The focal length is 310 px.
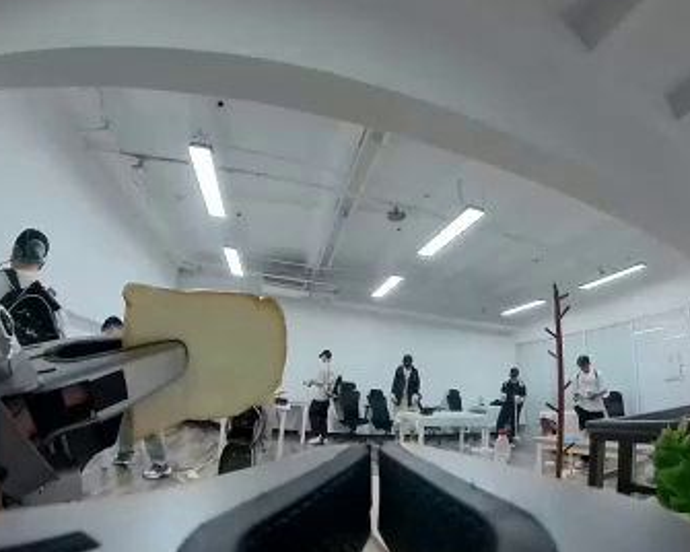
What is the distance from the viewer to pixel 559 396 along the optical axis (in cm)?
131.9

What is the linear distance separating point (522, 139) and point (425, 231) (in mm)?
3944

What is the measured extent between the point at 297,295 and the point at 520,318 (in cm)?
514.3

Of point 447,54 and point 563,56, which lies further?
point 563,56

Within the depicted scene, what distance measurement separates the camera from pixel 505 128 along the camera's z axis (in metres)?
1.16

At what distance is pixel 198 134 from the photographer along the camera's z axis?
2.87 metres

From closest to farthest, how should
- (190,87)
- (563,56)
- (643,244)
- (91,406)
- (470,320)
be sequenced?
(91,406)
(190,87)
(563,56)
(643,244)
(470,320)

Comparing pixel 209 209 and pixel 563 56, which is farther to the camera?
pixel 209 209

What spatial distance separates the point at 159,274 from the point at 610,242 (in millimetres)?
8290

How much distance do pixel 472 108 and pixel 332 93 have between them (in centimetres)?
57.5

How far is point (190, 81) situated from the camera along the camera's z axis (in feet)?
3.58

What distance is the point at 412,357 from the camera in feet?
21.06

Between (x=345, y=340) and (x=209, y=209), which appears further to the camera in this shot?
(x=345, y=340)

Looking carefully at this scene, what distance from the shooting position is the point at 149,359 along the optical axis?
17.3 cm

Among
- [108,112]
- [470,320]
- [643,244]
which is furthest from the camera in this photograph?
[470,320]

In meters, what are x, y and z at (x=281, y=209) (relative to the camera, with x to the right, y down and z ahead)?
(-0.937, -0.980, 4.496)

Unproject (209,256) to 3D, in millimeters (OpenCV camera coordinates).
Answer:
(-2795, -416, 6189)

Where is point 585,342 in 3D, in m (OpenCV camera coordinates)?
(4.957, 1.347, 5.245)

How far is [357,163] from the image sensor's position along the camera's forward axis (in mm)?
3371

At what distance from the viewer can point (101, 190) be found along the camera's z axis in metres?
3.44

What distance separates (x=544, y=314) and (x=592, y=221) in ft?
9.21

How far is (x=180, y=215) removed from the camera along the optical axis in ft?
15.54

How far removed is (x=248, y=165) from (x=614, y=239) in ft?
19.52
